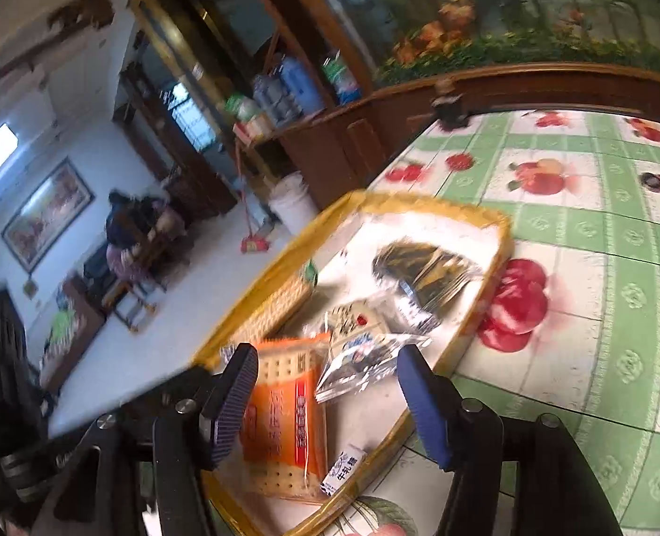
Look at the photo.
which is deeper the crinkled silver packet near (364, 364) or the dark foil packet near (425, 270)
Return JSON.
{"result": "dark foil packet"}
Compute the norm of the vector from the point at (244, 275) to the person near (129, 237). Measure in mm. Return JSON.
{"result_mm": 1513}
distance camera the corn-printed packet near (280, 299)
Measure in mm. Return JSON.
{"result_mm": 243}
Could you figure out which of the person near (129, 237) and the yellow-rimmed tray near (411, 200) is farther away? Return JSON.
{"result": "person"}
